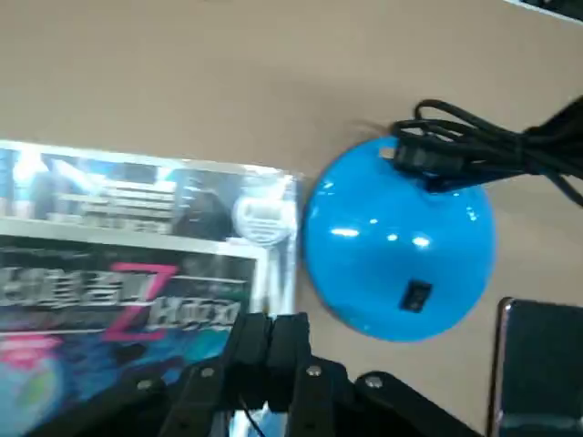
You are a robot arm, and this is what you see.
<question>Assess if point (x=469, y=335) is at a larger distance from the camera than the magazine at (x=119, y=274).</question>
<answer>yep</answer>
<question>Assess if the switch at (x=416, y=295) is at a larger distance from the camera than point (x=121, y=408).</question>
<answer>yep</answer>
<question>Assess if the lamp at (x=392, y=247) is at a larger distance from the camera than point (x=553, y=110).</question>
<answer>nope</answer>
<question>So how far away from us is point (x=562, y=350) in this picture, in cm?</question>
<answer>~26.0 cm</answer>
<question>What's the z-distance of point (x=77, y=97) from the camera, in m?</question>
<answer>~0.208 m</answer>
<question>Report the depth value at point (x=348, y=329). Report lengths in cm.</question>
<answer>~23.5 cm</answer>
